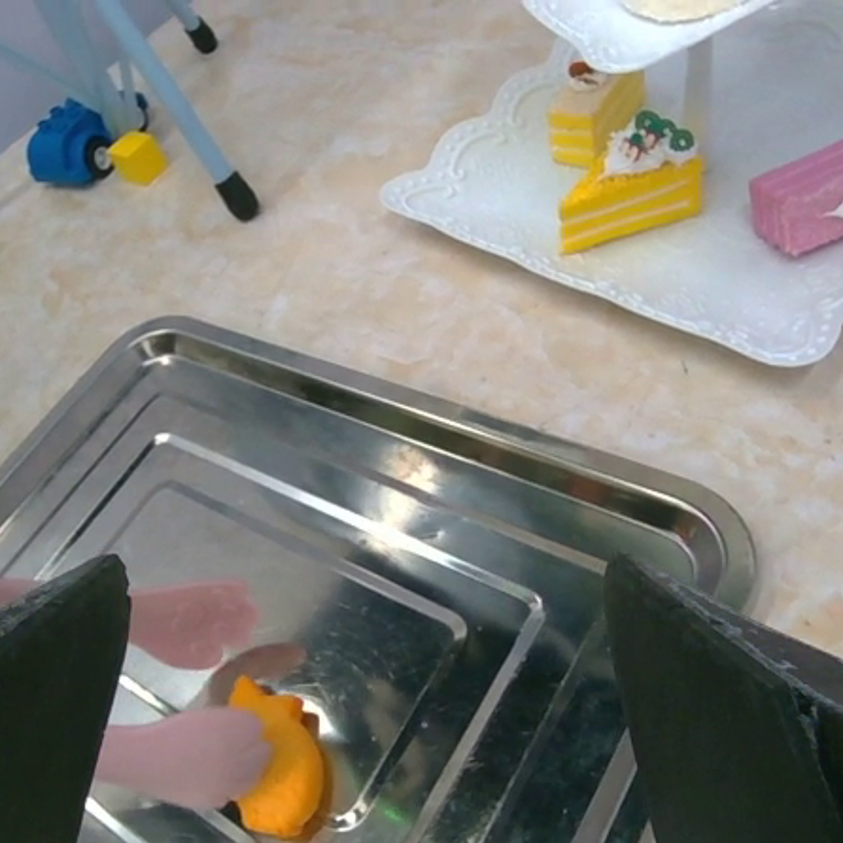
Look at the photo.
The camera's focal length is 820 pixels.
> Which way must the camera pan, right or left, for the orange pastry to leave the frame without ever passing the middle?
right
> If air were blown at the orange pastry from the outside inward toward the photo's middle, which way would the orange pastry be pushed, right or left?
right
